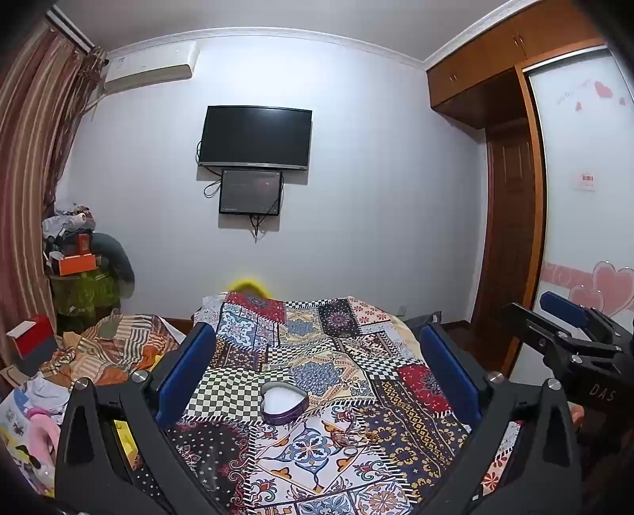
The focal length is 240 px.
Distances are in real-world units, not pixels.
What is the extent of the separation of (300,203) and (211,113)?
0.903 metres

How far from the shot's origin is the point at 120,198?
131.8 cm

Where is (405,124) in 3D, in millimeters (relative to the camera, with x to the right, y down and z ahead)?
(714, -1064, 1686)

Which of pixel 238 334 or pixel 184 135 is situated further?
pixel 184 135

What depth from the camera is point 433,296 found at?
6.510 feet

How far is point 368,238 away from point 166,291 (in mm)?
1540

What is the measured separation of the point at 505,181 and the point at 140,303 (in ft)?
10.493

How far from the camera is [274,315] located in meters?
0.935

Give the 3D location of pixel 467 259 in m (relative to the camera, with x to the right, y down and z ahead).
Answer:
(1.424, 0.041, 2.007)

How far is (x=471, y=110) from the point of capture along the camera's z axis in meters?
1.514

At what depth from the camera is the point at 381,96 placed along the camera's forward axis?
1.610 metres

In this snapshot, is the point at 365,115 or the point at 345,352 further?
the point at 365,115

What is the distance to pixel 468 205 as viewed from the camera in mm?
1926

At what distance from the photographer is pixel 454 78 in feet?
4.298

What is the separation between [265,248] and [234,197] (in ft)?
1.315

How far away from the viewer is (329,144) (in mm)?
1597

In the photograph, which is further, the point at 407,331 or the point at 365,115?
the point at 365,115

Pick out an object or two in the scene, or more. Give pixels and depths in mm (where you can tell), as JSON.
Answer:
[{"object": "patterned quilt", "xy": [337, 356], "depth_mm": 603}, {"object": "small ring", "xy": [350, 451]}, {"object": "heart-shaped box", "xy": [284, 403], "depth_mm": 417}]
